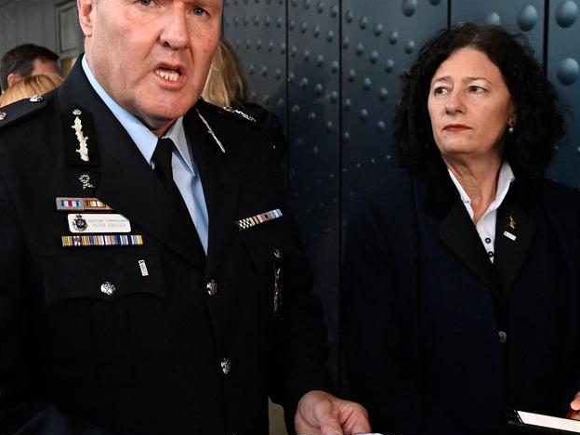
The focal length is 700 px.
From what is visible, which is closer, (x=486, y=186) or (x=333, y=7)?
(x=486, y=186)

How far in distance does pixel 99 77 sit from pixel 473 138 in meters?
1.07

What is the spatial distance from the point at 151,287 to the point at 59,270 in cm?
16

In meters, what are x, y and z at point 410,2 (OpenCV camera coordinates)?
(0.51, -0.91, 3.01)

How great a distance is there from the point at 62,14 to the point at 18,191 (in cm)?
604

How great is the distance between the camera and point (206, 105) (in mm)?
1627

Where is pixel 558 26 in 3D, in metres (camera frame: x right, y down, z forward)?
(0.89, -0.64, 2.39)

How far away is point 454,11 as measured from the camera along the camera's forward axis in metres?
2.80

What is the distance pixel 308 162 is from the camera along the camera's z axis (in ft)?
12.3

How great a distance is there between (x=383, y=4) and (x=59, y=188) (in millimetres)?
2313

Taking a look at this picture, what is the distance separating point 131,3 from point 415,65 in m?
1.14

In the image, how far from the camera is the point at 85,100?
51.1 inches

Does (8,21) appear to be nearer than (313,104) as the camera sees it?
No

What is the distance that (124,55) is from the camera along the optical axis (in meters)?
1.24

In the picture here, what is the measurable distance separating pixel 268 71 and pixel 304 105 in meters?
0.41

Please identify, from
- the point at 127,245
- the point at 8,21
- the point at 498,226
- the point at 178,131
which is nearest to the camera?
the point at 127,245

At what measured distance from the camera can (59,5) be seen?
6.62m

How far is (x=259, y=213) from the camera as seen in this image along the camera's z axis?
4.83 feet

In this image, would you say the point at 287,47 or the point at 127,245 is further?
the point at 287,47

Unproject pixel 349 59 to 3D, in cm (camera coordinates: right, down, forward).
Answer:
(28, -76, 339)

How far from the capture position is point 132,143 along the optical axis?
50.6 inches

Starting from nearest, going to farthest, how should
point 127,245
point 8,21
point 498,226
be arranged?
1. point 127,245
2. point 498,226
3. point 8,21

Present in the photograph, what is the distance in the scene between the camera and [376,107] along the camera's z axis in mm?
3259
